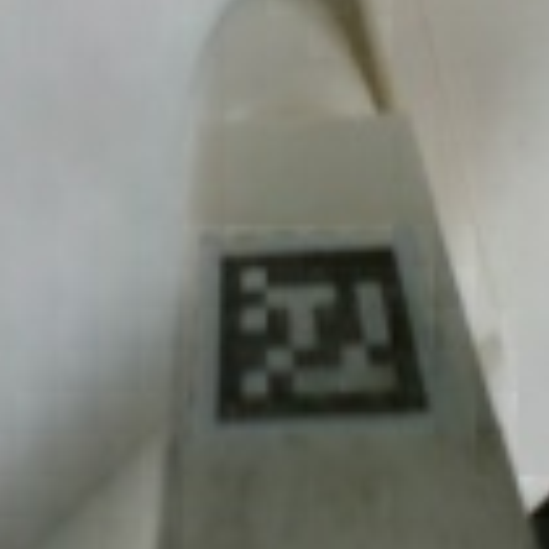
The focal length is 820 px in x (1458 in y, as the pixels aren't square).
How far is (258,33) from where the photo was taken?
5.42 inches

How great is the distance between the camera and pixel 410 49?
0.12m

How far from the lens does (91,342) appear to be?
154 mm

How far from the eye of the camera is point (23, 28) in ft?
0.45

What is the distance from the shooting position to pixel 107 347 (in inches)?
6.08

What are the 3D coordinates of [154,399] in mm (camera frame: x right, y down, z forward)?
(-23, 14, 159)

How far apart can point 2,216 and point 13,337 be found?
0.01 m

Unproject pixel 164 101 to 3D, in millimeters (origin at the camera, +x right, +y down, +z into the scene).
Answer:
(-19, -17, 145)

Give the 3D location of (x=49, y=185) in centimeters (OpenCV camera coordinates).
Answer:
(-4.0, -0.9, 14.5)

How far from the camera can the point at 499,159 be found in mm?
131

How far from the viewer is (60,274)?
5.89 inches

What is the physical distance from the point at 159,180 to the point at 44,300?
0.03 metres

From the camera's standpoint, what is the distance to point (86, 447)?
159 millimetres

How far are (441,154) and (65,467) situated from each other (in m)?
0.08

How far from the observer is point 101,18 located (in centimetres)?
13.9
